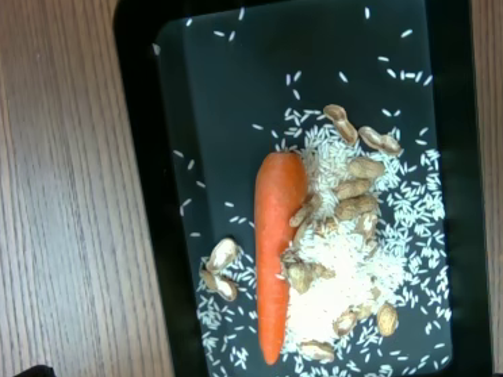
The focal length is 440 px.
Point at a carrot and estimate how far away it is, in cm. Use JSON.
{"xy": [283, 179], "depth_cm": 25.4}
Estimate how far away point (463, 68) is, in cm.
26.0
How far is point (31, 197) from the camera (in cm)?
29.3
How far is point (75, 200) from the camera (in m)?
0.291
